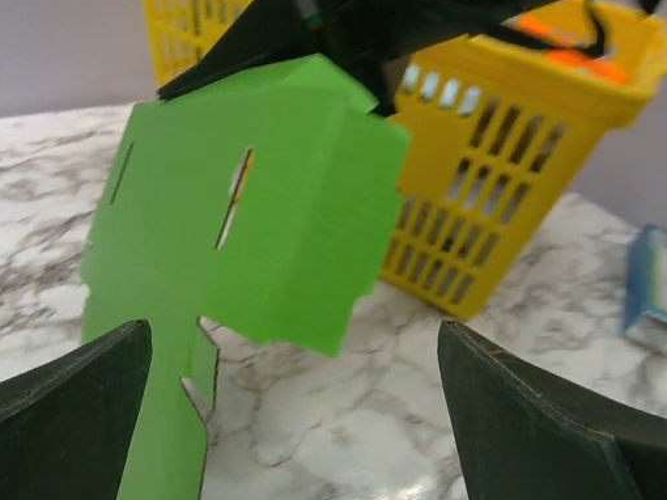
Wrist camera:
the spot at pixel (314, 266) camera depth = 15 cm
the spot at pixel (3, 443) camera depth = 8 cm
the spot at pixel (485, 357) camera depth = 11 cm
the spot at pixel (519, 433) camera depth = 9 cm
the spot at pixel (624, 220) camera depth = 75 cm
